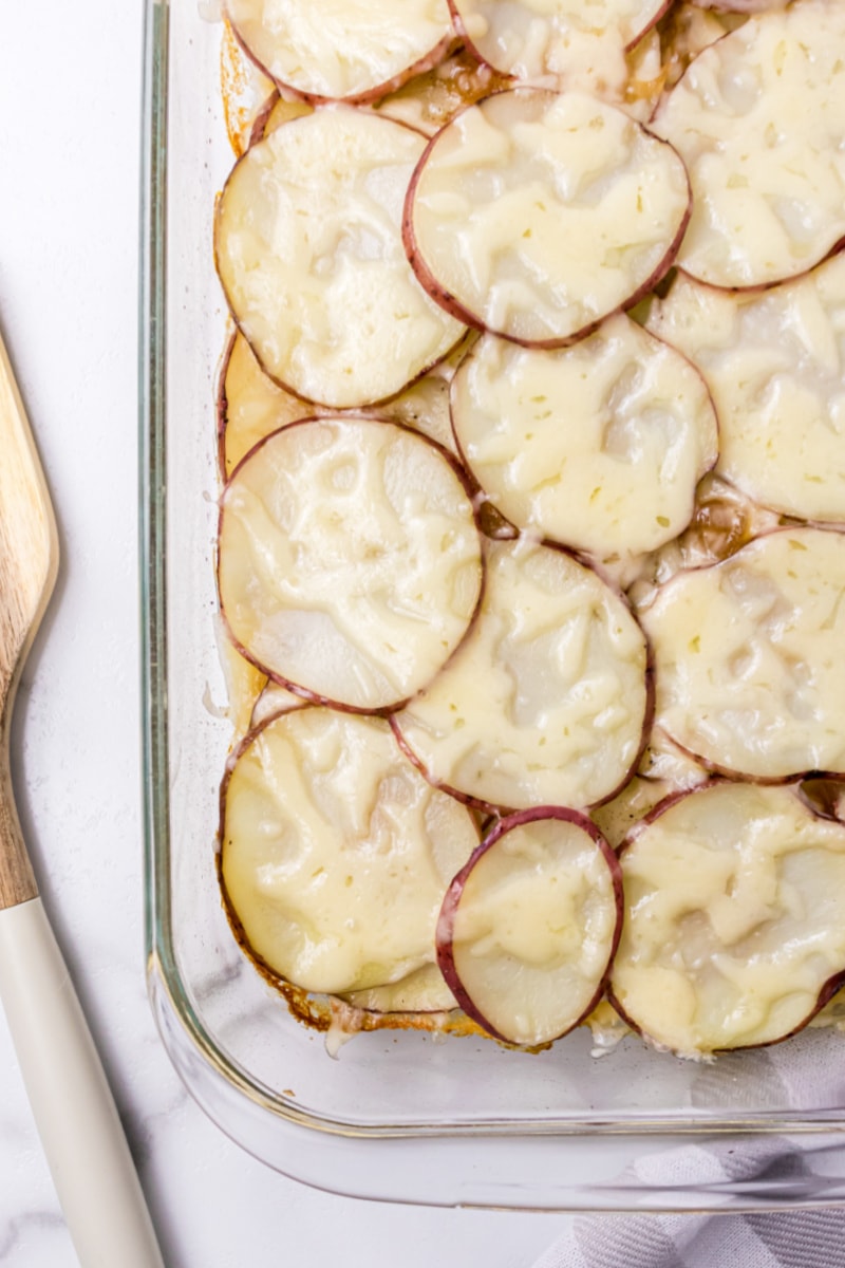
The potato slice with red skin at (x=348, y=559) is roughly 0.055 metres across.
From where the picture was taken, the sliced potato at (x=329, y=259) is about 0.363 metres away.
Based on the photo, the length of the sliced potato at (x=329, y=259) is estimated at 0.062 metres.
